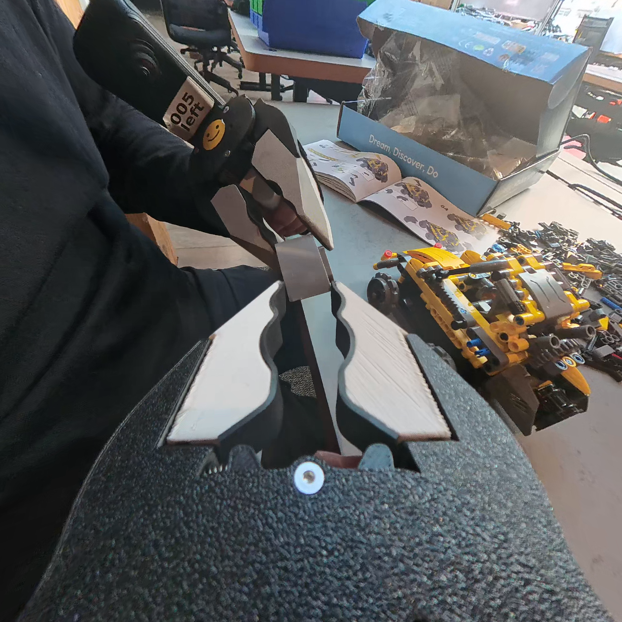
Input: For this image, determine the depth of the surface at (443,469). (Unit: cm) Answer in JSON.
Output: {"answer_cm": 5.7}
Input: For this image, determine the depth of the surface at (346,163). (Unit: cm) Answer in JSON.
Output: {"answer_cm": 42.4}
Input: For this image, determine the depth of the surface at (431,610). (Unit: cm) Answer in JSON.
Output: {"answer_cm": 3.7}
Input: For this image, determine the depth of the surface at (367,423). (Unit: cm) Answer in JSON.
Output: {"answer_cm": 6.7}
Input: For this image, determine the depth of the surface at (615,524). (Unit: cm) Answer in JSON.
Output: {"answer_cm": 16.7}
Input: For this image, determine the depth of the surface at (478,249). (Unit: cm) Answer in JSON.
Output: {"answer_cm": 34.3}
